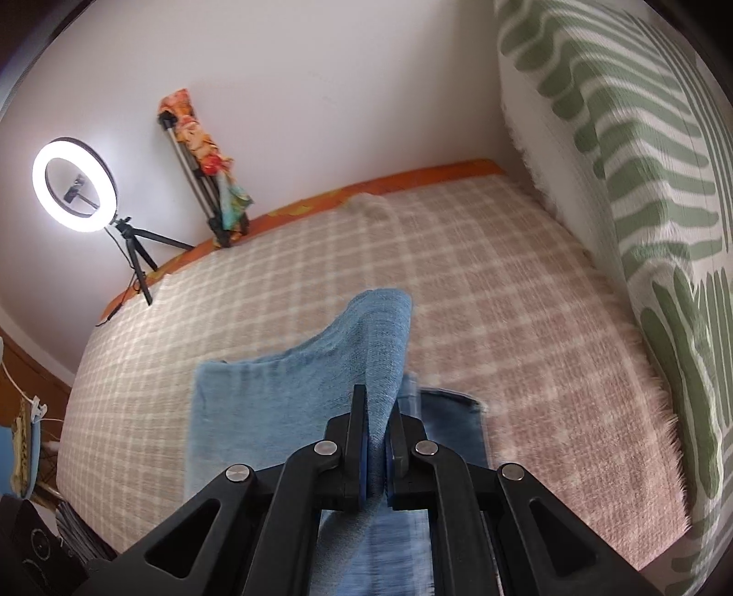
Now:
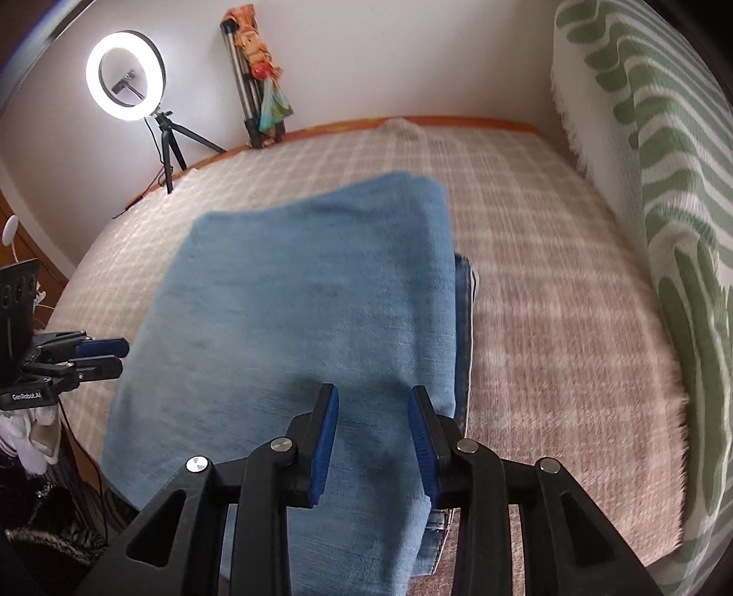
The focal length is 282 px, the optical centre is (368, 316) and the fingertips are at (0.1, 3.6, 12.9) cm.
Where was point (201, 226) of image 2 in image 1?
[203, 381]
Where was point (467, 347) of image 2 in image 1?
[487, 454]
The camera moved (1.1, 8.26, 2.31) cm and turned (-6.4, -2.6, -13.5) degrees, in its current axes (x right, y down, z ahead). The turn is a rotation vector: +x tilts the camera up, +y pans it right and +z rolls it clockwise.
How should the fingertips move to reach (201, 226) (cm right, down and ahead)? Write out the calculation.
Same point in image 1: (203, 381)
Lens distortion: too large to triangulate
Estimated depth ~ 22.2 cm
Right of the camera ~ -15.8 cm
Down from the camera ~ -8.5 cm
From the fingertips = (right, down, depth) - fingertips = (-15.8, -8.5, 22.2) - (0.1, 3.6, 12.9) = (-15.9, -12.1, 9.3) cm
Between the fingers? no
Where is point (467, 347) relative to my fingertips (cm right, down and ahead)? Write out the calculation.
Same point in image 1: (487, 454)
Lens distortion: too large to triangulate
Estimated depth ~ 13.3 cm
Right of the camera ~ 4.9 cm
Down from the camera ~ 1.5 cm
From the fingertips = (right, down, depth) - fingertips = (4.9, 1.5, 13.3) - (0.1, 3.6, 12.9) = (4.8, -2.1, 0.4) cm
Between the fingers? no
